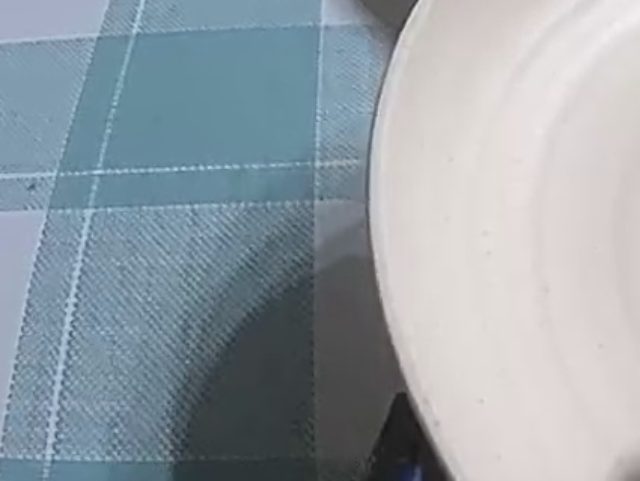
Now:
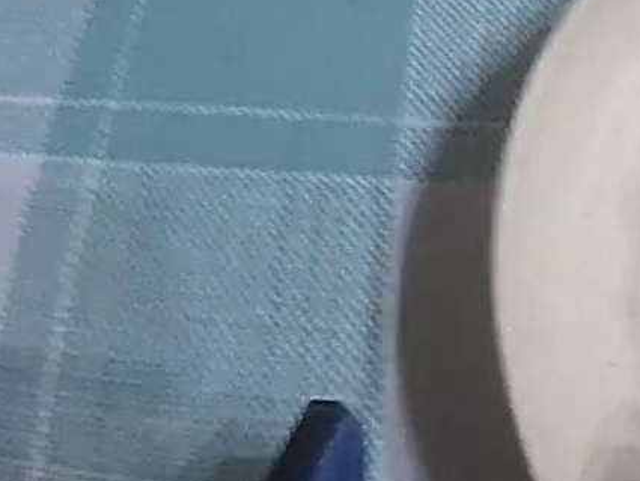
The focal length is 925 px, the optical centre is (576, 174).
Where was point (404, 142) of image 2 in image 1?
out of view
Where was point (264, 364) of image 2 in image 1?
out of view
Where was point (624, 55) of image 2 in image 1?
out of view
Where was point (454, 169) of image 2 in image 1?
out of view
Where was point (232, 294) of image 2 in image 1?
out of view
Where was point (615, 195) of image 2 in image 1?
out of view
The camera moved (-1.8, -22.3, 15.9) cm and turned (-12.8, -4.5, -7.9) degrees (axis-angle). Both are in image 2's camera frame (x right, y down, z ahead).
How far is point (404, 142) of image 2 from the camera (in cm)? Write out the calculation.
Same point in image 1: out of view, so can't triangulate
Estimated depth ≈ 21.1 cm
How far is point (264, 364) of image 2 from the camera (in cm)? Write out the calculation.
Same point in image 1: out of view, so can't triangulate
Estimated depth ≈ 18.1 cm
